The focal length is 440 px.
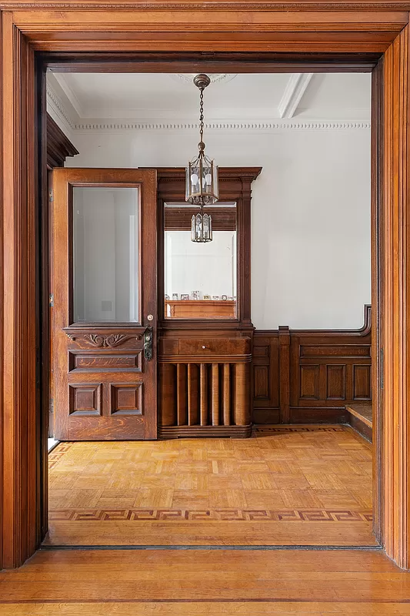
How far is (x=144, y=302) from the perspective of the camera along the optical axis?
355cm

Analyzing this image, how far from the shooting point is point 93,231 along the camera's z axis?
12.0 feet

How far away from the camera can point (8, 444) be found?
1764mm

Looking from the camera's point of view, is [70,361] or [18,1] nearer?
[18,1]

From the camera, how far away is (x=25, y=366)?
182 centimetres

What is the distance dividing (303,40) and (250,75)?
1.62m

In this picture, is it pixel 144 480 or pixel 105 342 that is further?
pixel 105 342

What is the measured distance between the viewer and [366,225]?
4008 millimetres

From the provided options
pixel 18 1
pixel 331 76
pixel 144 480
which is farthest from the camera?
pixel 331 76

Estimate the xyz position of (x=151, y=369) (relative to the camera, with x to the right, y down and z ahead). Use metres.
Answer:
(-0.42, 0.49, 3.53)

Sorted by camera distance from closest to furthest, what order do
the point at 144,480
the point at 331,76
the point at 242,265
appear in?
the point at 144,480
the point at 331,76
the point at 242,265

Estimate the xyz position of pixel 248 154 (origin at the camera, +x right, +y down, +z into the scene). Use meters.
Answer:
(0.39, -1.38, 3.99)

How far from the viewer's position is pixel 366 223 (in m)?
4.01

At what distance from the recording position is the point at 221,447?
3.34 metres

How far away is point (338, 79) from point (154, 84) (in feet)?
4.59

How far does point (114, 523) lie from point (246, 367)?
5.74 feet

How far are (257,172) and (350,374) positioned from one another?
77.4 inches

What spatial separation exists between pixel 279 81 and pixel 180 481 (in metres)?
2.94

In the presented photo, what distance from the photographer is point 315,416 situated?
3.97 meters

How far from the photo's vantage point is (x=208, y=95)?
3.63 metres

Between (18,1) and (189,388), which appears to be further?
(189,388)

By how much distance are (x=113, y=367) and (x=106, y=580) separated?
6.55ft

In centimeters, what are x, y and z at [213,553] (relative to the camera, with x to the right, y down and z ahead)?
(3, 101, 183)
